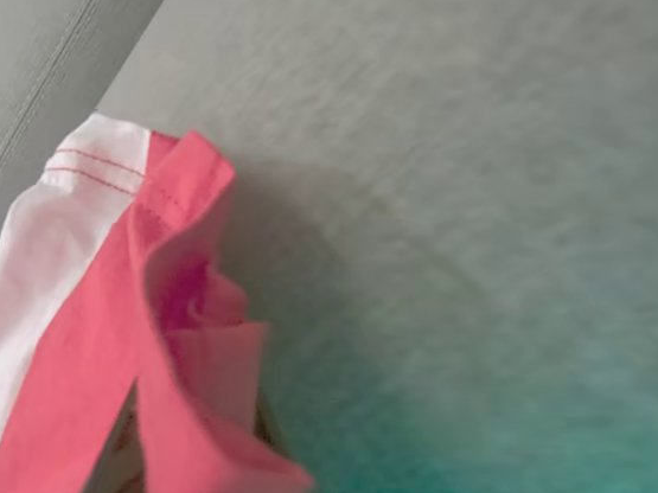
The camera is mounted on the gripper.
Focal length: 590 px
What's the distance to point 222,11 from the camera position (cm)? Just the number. 18
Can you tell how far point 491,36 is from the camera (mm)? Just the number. 114
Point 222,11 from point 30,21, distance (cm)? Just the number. 27
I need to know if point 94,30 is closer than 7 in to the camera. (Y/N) N.
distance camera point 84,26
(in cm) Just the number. 37
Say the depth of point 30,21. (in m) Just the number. 0.38
